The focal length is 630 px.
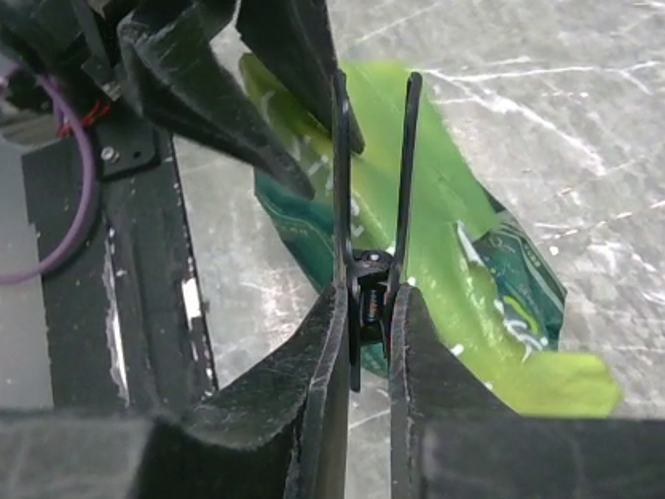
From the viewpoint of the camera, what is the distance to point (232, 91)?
0.741ft

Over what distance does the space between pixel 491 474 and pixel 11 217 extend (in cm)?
56.6

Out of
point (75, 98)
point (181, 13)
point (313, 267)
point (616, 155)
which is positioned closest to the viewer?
point (181, 13)

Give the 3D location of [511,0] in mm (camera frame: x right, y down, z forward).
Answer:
(147, -206, 498)

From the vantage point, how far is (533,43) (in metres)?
0.482

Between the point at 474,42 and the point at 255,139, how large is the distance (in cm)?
31.5

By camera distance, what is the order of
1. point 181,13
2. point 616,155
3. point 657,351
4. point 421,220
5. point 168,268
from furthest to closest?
1. point 168,268
2. point 616,155
3. point 657,351
4. point 421,220
5. point 181,13

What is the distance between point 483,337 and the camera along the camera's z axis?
0.245m

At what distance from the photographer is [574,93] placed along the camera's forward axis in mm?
462

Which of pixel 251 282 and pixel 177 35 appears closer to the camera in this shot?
pixel 177 35

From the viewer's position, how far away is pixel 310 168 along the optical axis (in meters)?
0.290

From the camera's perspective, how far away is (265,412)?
7.9cm

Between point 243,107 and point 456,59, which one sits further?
point 456,59

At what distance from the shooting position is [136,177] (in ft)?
1.703

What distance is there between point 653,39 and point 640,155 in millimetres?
103

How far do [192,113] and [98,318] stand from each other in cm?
28.7

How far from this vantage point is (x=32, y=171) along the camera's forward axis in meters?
0.539

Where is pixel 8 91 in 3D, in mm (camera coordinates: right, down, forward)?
(-281, -138, 568)

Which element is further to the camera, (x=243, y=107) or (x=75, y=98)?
(x=75, y=98)

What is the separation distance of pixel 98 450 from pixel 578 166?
1.504 ft

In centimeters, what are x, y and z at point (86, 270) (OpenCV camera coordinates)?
(-18.7, 1.5, 50.1)

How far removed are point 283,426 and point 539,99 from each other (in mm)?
450

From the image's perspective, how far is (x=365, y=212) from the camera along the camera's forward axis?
0.246 m
